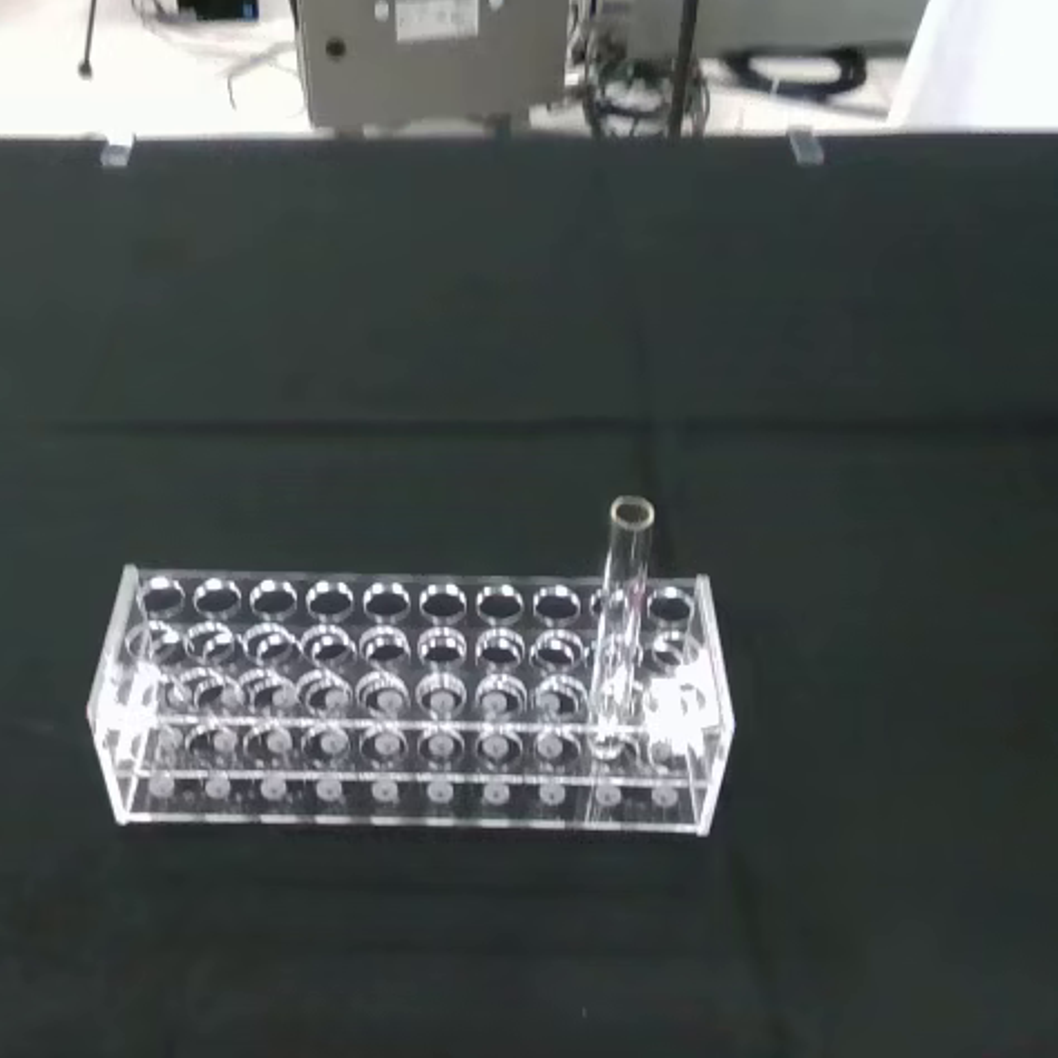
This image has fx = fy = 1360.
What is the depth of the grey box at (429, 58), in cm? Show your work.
Actual span ≈ 40.4 cm
Edges: (302, 58), (565, 58)
Apparent span = 565 − 302 = 263 px
Distance = focal length × actual span / apparent span = 1360 × 40.4 / 263 = 208.9 cm
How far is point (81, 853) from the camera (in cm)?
56.3
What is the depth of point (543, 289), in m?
0.860
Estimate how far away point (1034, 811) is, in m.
0.579
